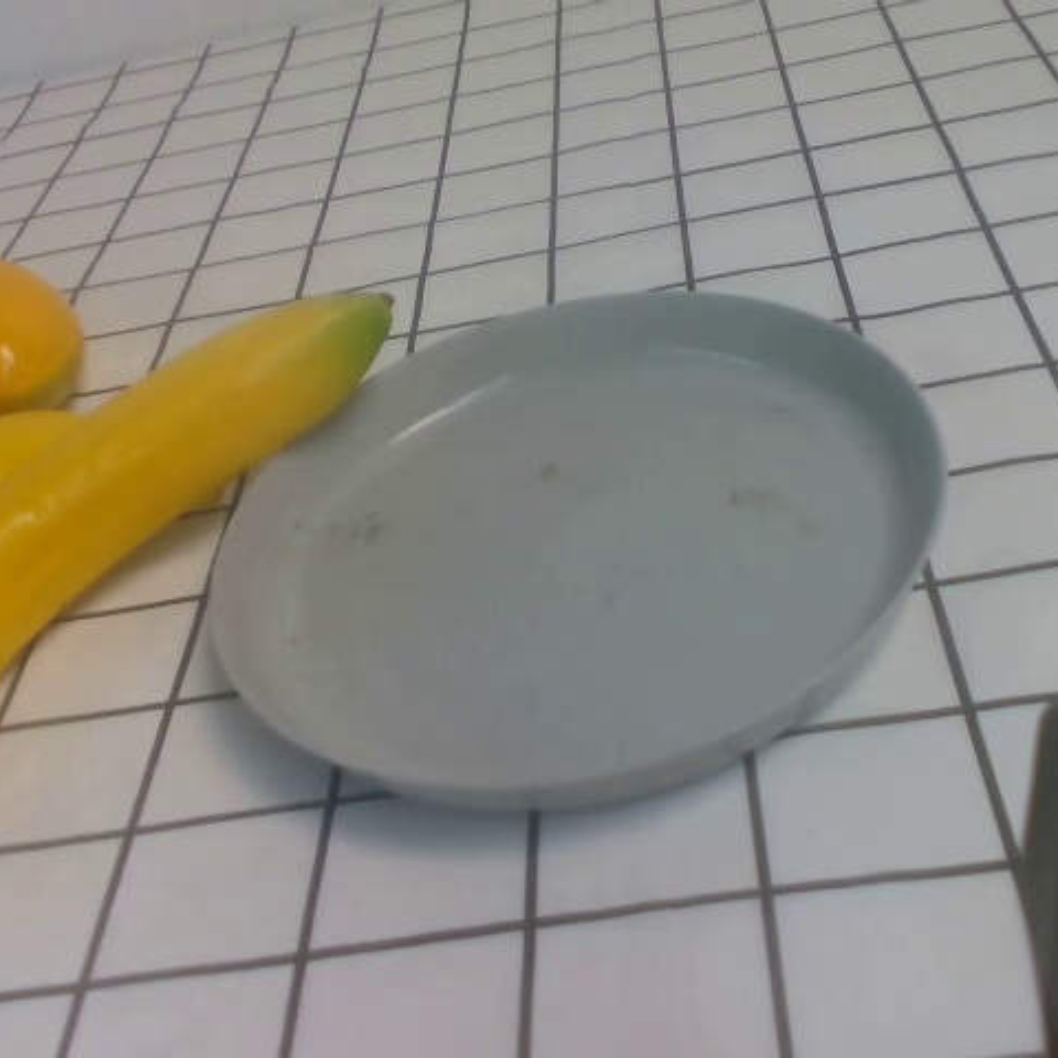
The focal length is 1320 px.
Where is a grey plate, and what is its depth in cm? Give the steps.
Pixel: (609, 534)
Endpoints: (214, 639), (942, 470)
Size in the image = √((942 - 214)² + (639 - 470)²) = 747 px
Physical size ≈ 17.8 cm
Depth = focal length · physical size / size in the image = 1320 · 17.8 / 747 = 31.5 cm
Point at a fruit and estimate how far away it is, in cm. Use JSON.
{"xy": [1, 331], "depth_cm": 42.8}
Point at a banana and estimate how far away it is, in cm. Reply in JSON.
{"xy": [265, 380], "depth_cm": 36.7}
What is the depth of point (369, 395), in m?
0.388
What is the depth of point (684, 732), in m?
0.286
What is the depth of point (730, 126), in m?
0.515
